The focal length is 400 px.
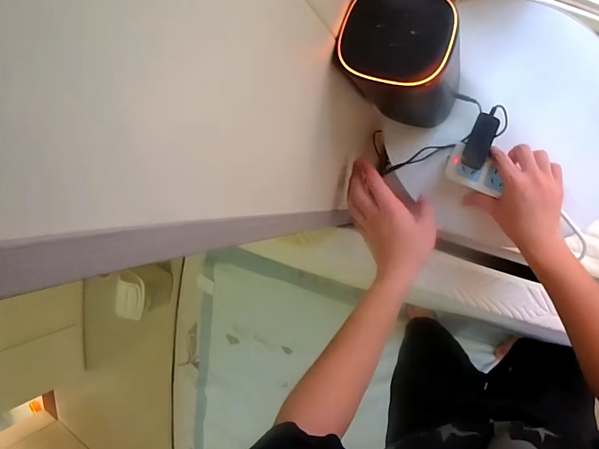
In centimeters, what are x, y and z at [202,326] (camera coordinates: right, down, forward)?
(-41.6, 41.3, 159.2)

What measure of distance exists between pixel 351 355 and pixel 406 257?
0.451 feet

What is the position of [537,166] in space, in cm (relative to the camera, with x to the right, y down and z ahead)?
(29.0, -7.6, 42.7)

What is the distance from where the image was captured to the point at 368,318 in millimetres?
463

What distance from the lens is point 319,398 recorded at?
1.402ft

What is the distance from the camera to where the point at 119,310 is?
6.477 ft

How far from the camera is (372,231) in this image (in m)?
0.512

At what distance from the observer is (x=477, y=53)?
1.627 ft

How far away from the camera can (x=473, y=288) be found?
54.9cm

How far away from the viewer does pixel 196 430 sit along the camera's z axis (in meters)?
1.645

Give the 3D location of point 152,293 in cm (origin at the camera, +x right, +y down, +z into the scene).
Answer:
(-79.7, 35.1, 199.7)

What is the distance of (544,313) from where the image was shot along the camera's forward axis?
20.68 inches

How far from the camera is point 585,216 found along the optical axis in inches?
18.26
